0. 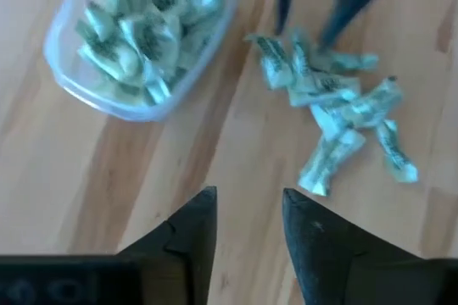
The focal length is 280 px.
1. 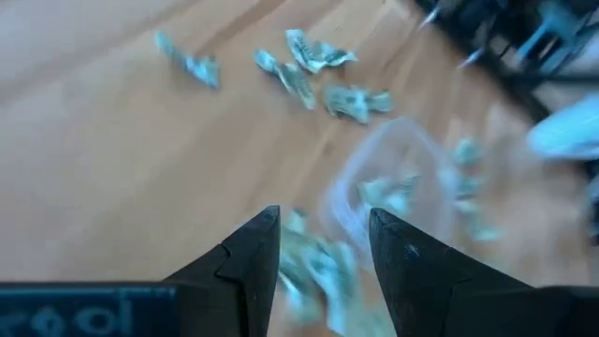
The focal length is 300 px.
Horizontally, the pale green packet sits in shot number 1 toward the left.
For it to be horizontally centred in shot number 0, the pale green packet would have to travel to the left.
